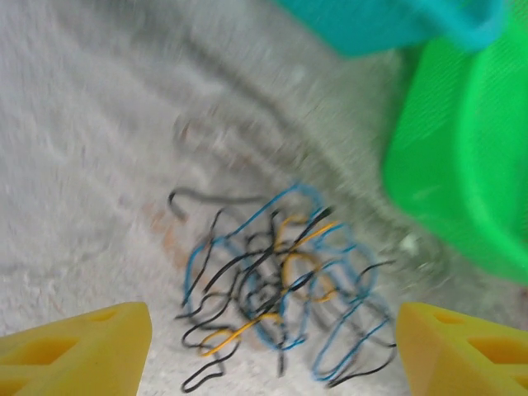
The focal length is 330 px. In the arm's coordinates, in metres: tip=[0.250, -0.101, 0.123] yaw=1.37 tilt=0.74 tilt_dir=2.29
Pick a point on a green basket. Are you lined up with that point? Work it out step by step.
Green basket: pixel (455, 168)
Where the gripper would land if lowered vertically: (178, 276)
Gap right in the image ≈ 0.136 m
Gap up in the image ≈ 0.062 m
Image right, in the arm's axes = (cos(yaw), sin(yaw)) = (cos(1.37), sin(1.37)) = (0.199, 0.980)
Image up, in the arm's axes = (-sin(yaw), cos(yaw)) = (-0.980, 0.199)
Move = gap right × image right + gap up × image up = 0.136 × (0.199, 0.980) + 0.062 × (-0.980, 0.199) = (-0.034, 0.146) m
Goal = tip + move = (0.250, -0.101) + (-0.034, 0.146) = (0.216, 0.045) m
Distance to move = √((-0.034)² + 0.146²) = 0.150 m
Lined up (within 0.02 m)? 0.150 ≥ 0.02, so no
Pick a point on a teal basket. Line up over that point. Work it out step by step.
Teal basket: pixel (356, 26)
Where the gripper would land if lowered vertically: (178, 276)
Gap right in the image ≈ 0.107 m
Gap up in the image ≈ 0.170 m
Image right, in the arm's axes = (cos(yaw), sin(yaw)) = (cos(1.37), sin(1.37)) = (0.199, 0.980)
Image up, in the arm's axes = (-sin(yaw), cos(yaw)) = (-0.980, 0.199)
Move = gap right × image right + gap up × image up = 0.107 × (0.199, 0.980) + 0.170 × (-0.980, 0.199) = (-0.145, 0.139) m
Goal = tip + move = (0.250, -0.101) + (-0.145, 0.139) = (0.105, 0.038) m
Distance to move = √((-0.145)² + 0.139²) = 0.201 m
Lined up before moving (within 0.02 m)? 0.201 ≥ 0.02, so no
